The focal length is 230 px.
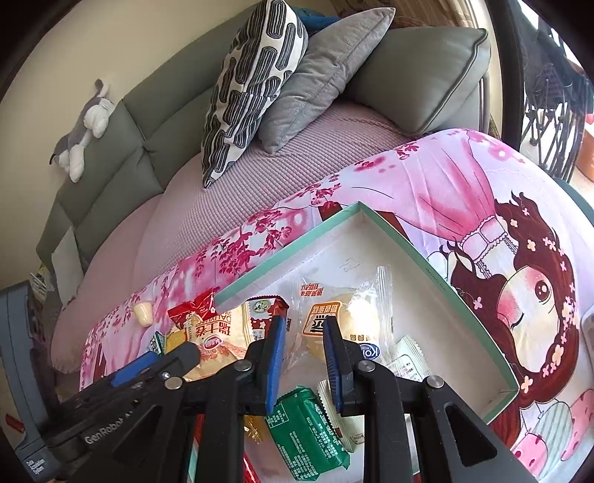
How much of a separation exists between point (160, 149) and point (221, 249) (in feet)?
2.442

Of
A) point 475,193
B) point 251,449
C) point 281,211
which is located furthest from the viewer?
point 281,211

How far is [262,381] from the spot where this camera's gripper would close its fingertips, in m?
0.059

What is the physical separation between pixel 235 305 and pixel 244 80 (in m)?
0.355

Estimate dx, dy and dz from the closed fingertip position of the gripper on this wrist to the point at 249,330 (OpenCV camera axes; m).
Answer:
(-0.046, 0.022, 0.058)

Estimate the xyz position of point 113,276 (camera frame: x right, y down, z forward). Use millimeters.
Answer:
(-634, 46, 579)

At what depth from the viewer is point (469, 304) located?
0.155m

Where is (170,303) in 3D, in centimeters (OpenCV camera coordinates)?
(-21.2, 6.7, 32.6)

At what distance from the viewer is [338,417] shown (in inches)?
5.59

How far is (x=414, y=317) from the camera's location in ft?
0.564

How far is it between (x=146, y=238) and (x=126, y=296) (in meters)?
0.171

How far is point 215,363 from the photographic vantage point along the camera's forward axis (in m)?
0.162

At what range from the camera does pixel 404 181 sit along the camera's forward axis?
9.85 inches

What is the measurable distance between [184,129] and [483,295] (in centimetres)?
97.5

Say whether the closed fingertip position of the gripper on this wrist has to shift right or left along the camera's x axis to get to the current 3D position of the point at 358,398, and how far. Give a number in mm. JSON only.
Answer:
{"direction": "right", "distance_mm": 18}

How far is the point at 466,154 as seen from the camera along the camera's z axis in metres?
0.229

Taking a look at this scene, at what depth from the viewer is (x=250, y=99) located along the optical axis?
312 mm

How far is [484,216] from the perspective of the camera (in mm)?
181

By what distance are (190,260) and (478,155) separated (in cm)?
47.6

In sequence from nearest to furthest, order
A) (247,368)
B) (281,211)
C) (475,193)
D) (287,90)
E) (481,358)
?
(247,368) < (481,358) < (475,193) < (281,211) < (287,90)

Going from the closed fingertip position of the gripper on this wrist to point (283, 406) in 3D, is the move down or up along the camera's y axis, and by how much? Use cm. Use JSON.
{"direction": "down", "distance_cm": 7.5}

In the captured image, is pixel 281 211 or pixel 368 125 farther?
pixel 368 125

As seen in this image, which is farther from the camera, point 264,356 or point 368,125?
point 368,125

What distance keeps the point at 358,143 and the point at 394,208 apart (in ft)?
0.577

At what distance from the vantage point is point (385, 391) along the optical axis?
6.1cm

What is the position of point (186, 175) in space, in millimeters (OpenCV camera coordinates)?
(-362, -274, 618)

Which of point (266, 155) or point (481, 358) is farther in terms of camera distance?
point (266, 155)
